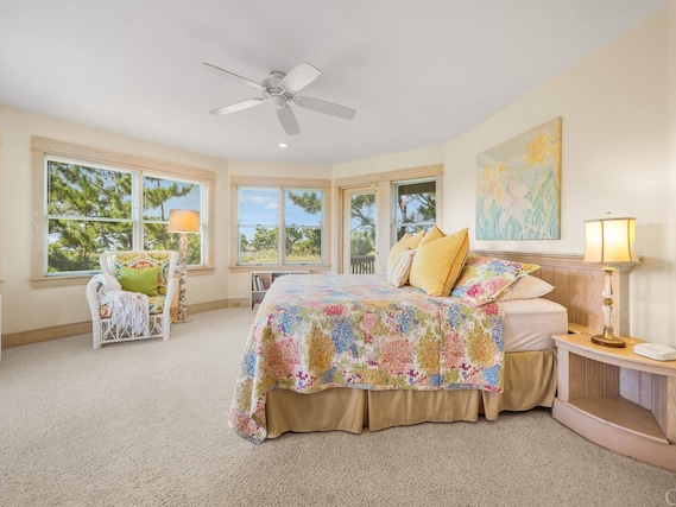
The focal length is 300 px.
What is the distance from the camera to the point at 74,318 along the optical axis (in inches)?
150

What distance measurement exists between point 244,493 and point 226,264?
4.33 metres

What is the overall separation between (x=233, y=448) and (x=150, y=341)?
244 cm

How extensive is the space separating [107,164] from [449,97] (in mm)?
4202

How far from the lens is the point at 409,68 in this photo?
7.78 feet

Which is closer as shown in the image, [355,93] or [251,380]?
[251,380]

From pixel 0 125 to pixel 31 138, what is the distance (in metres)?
0.23

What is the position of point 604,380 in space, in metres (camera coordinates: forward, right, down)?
(1.79, 1.64, 0.78)

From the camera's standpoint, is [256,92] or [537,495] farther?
[256,92]

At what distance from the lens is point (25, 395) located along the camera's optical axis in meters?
2.25

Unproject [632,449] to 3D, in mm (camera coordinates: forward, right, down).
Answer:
(1450, 1474, 979)

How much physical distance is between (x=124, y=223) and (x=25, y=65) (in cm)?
207

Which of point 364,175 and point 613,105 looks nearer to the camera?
point 613,105

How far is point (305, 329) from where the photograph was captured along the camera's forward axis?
5.64 ft

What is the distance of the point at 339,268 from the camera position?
5.39 metres

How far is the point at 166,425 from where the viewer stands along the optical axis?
1.85 metres

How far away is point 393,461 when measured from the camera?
4.92ft

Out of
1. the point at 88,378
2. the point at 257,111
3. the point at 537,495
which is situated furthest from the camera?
the point at 257,111

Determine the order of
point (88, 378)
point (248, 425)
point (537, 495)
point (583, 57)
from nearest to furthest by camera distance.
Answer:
1. point (537, 495)
2. point (248, 425)
3. point (583, 57)
4. point (88, 378)

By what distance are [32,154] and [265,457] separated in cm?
415

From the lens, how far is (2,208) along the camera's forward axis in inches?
132

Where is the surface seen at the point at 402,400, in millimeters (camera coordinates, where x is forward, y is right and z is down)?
(1784, 385, 872)

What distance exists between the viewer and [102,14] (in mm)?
1933
